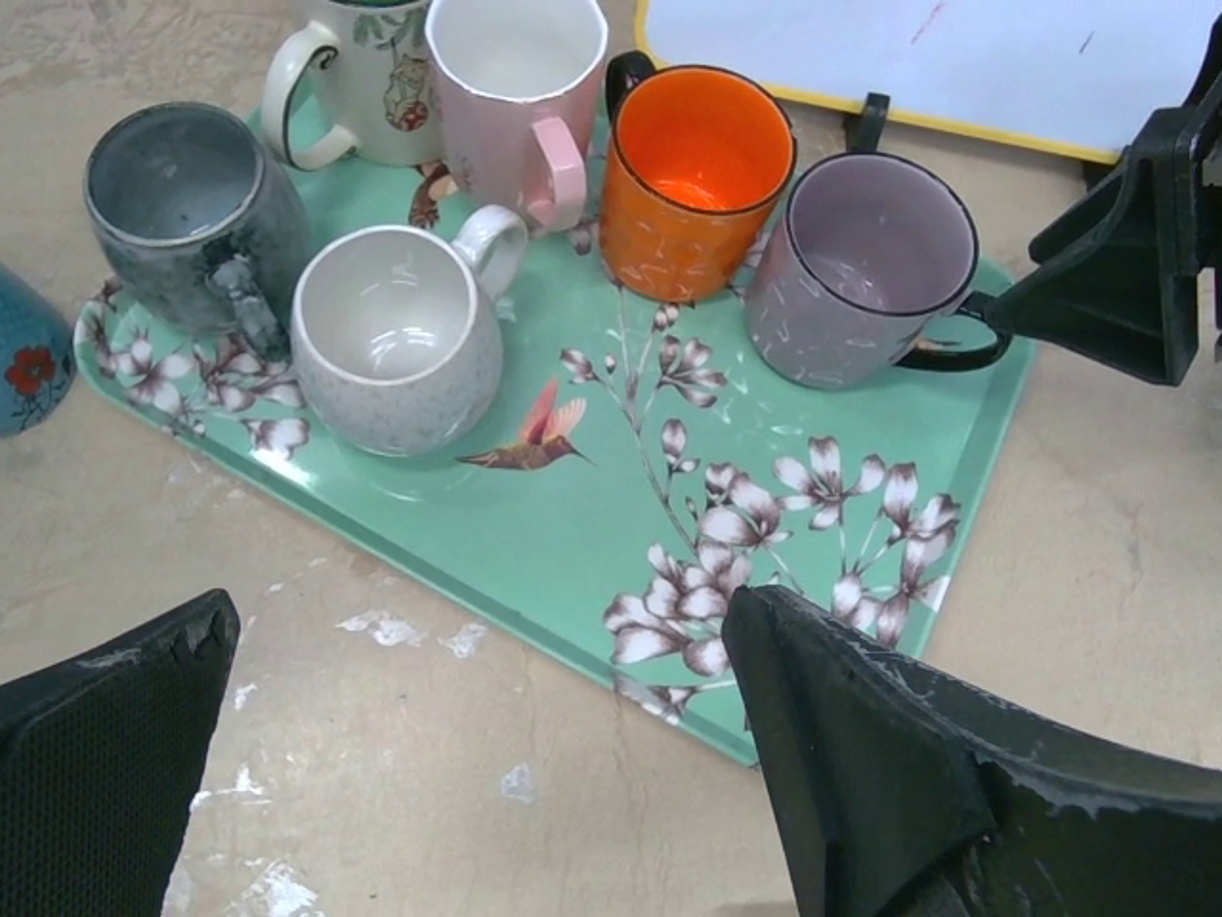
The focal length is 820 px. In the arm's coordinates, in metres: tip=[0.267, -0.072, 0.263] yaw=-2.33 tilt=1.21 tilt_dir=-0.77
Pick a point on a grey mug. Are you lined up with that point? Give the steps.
Grey mug: pixel (195, 211)
Where the gripper would land if lowered straight down: (503, 721)
Offset right in the image ≈ -0.144 m
Offset up in the image ≈ 0.215 m
Image right, in the arm's axes = (cos(yaw), sin(yaw)) = (cos(-2.33), sin(-2.33)) = (-0.688, -0.725)
Image up, in the arm's axes = (-sin(yaw), cos(yaw)) = (0.725, -0.688)
Move = offset right × image right + offset up × image up = -0.144 × (-0.688, -0.725) + 0.215 × (0.725, -0.688) = (0.255, -0.044) m
Goal = tip + move = (0.267, -0.072) + (0.255, -0.044) = (0.522, -0.116) m
Distance to move = √(0.255² + (-0.044)²) = 0.259 m
Lined up (within 0.02 m)? 0.259 ≥ 0.02, so no
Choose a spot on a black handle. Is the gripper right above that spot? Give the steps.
Black handle: pixel (938, 362)
Where the gripper would land if lowered straight down: (503, 721)
Offset right in the image ≈ 0.227 m
Offset up in the image ≈ 0.182 m
Image right, in the arm's axes = (cos(yaw), sin(yaw)) = (cos(-2.33), sin(-2.33)) = (-0.688, -0.725)
Image up, in the arm's axes = (-sin(yaw), cos(yaw)) = (0.725, -0.688)
Move = offset right × image right + offset up × image up = 0.227 × (-0.688, -0.725) + 0.182 × (0.725, -0.688) = (-0.024, -0.290) m
Goal = tip + move = (0.267, -0.072) + (-0.024, -0.290) = (0.243, -0.362) m
Distance to move = √((-0.024)² + (-0.290)²) = 0.291 m
Lined up (within 0.02 m)? 0.291 ≥ 0.02, so no
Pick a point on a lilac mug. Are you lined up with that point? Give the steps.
Lilac mug: pixel (865, 272)
Where the gripper would land if lowered straight down: (503, 721)
Offset right in the image ≈ 0.189 m
Offset up in the image ≈ 0.228 m
Image right, in the arm's axes = (cos(yaw), sin(yaw)) = (cos(-2.33), sin(-2.33)) = (-0.688, -0.725)
Image up, in the arm's axes = (-sin(yaw), cos(yaw)) = (0.725, -0.688)
Move = offset right × image right + offset up × image up = 0.189 × (-0.688, -0.725) + 0.228 × (0.725, -0.688) = (0.035, -0.294) m
Goal = tip + move = (0.267, -0.072) + (0.035, -0.294) = (0.302, -0.366) m
Distance to move = √(0.035² + (-0.294)²) = 0.296 m
Lined up (within 0.02 m)? 0.296 ≥ 0.02, so no
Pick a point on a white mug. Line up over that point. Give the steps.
White mug: pixel (392, 329)
Where the gripper would land if lowered straight down: (503, 721)
Offset right in the image ≈ -0.056 m
Offset up in the image ≈ 0.175 m
Image right, in the arm's axes = (cos(yaw), sin(yaw)) = (cos(-2.33), sin(-2.33)) = (-0.688, -0.725)
Image up, in the arm's axes = (-sin(yaw), cos(yaw)) = (0.725, -0.688)
Move = offset right × image right + offset up × image up = -0.056 × (-0.688, -0.725) + 0.175 × (0.725, -0.688) = (0.165, -0.080) m
Goal = tip + move = (0.267, -0.072) + (0.165, -0.080) = (0.432, -0.152) m
Distance to move = √(0.165² + (-0.080)²) = 0.183 m
Lined up already (within 0.02 m)? 0.183 ≥ 0.02, so no
